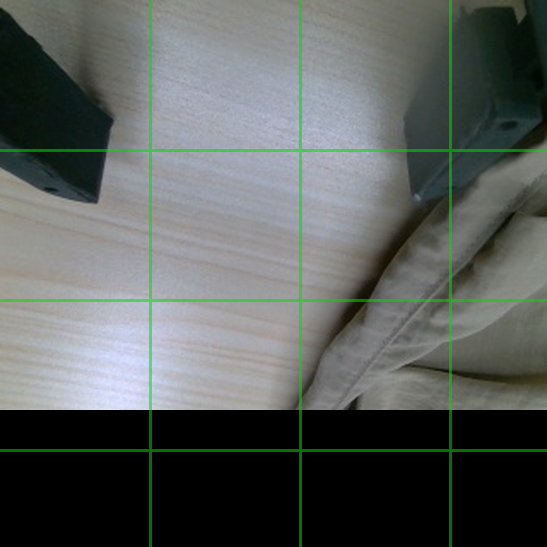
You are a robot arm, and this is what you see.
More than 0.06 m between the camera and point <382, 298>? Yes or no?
Yes
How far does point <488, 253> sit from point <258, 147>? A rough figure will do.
0.08 m
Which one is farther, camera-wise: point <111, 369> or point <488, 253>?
Point <111, 369>
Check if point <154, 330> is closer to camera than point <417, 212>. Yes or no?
No
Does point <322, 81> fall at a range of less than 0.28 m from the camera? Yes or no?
Yes
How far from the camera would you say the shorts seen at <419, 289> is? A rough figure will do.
0.12 m
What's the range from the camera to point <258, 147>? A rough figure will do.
0.13 m
